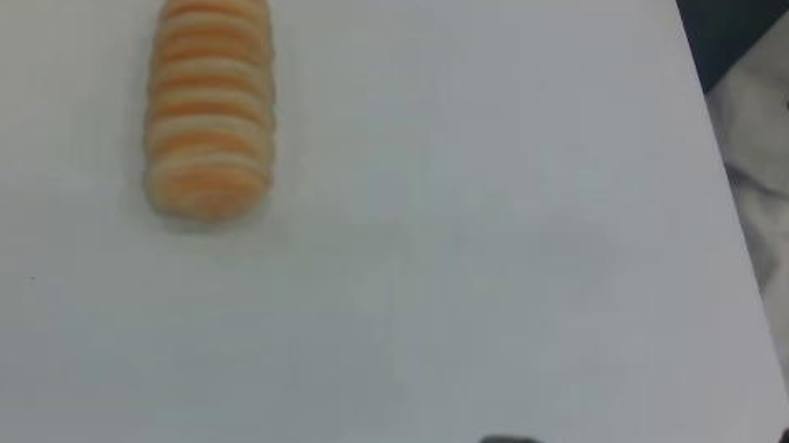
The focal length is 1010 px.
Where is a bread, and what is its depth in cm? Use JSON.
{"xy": [211, 118], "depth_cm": 47.7}
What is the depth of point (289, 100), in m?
0.541
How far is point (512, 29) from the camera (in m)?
0.584
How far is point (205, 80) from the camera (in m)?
0.490
